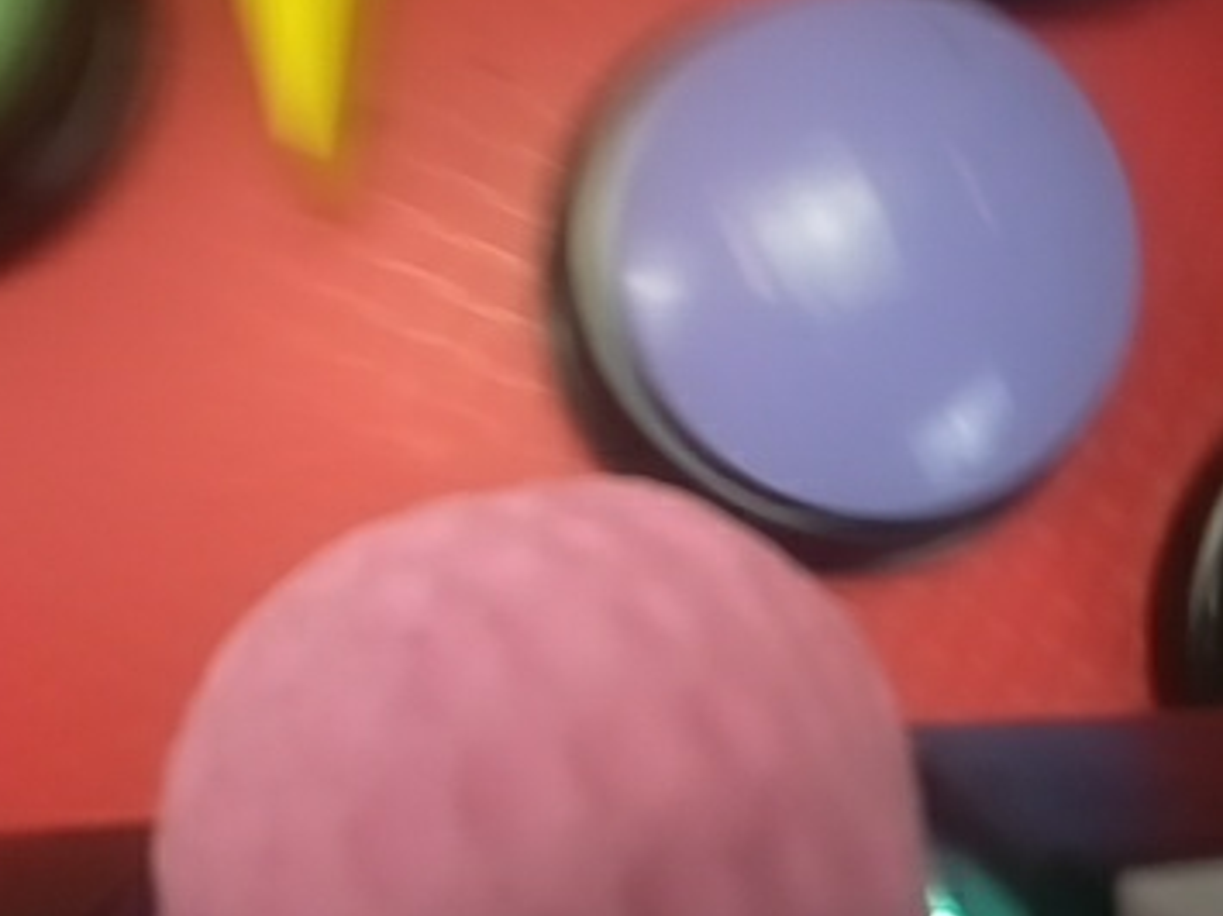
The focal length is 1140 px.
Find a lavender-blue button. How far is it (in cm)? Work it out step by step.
Position in the image: (856, 256)
Edge pixels: (663, 63), (1055, 455)
Size in pixels = √((1055 - 663)² + (455 - 63)²) = 554 px
Physical size ≈ 7.3 cm
Distance from the camera = focal length × physical size / size in pixels = 1140 × 7.3 / 554 = 15.0 cm
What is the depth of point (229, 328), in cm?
18.0
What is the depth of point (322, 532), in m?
0.179
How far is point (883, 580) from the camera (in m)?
0.181
